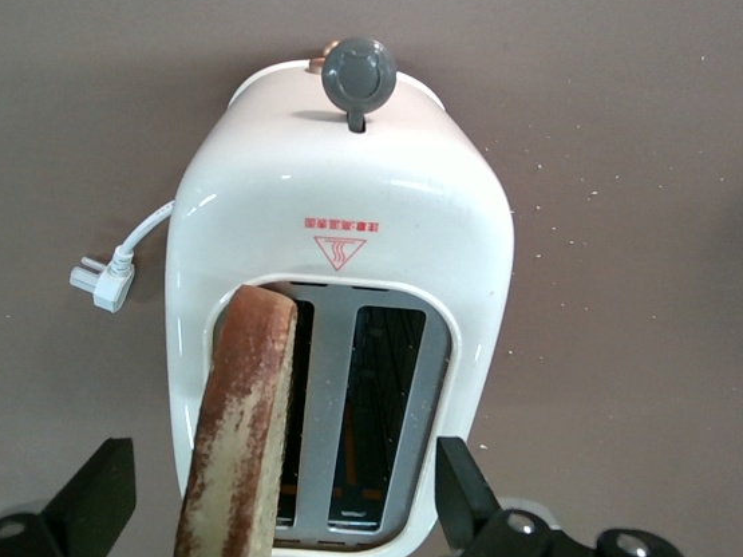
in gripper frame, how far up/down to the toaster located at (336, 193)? Go 0.081m up.
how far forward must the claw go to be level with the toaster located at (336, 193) 0.006m ahead.
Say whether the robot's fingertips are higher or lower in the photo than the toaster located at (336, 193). In the photo, the robot's fingertips appear lower than the toaster located at (336, 193).
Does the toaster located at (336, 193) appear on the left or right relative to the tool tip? The answer is right.
